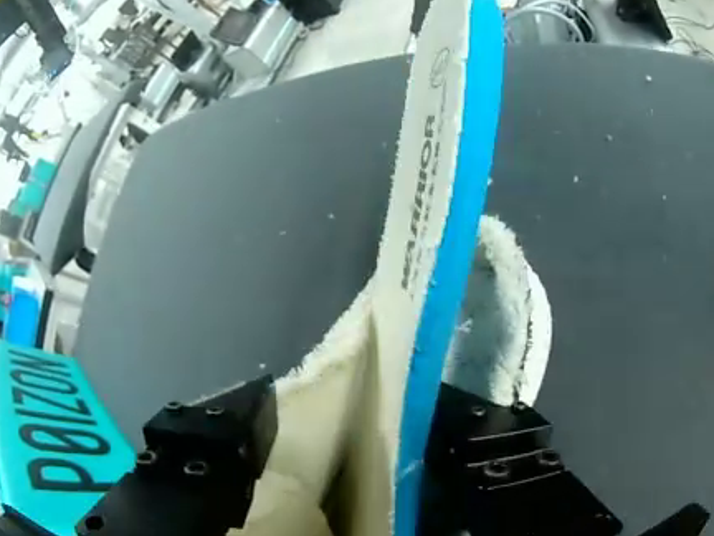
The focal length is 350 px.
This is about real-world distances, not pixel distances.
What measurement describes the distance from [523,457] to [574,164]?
0.150 metres

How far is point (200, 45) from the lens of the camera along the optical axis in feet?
5.791

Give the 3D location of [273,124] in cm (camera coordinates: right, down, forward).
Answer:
(-7.5, -13.0, 29.2)

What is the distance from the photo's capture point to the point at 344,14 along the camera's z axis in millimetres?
1651

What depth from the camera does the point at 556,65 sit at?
171mm

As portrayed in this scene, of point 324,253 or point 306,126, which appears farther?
point 306,126

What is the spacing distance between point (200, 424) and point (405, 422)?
5.2 cm

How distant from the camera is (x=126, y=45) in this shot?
2.407m

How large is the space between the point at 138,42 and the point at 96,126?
2.596 m

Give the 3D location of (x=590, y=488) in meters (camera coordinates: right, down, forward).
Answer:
(0.105, 0.099, 0.106)

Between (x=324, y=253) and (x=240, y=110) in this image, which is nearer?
(x=324, y=253)

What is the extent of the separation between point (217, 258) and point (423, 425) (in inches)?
9.41

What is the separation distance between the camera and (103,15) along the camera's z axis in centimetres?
211.3

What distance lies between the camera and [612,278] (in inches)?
5.14

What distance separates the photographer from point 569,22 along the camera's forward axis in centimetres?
58.9

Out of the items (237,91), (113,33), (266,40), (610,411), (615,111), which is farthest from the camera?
(113,33)

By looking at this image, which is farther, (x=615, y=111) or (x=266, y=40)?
(x=266, y=40)

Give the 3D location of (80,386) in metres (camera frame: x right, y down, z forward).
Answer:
(-0.367, 0.160, 0.337)

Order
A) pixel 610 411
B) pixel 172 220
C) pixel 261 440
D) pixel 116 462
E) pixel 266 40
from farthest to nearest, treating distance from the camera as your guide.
1. pixel 266 40
2. pixel 172 220
3. pixel 116 462
4. pixel 610 411
5. pixel 261 440

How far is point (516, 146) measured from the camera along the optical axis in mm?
173

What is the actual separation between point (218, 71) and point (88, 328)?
2008mm

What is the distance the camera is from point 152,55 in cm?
270.8

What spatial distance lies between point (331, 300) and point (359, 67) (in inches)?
7.77
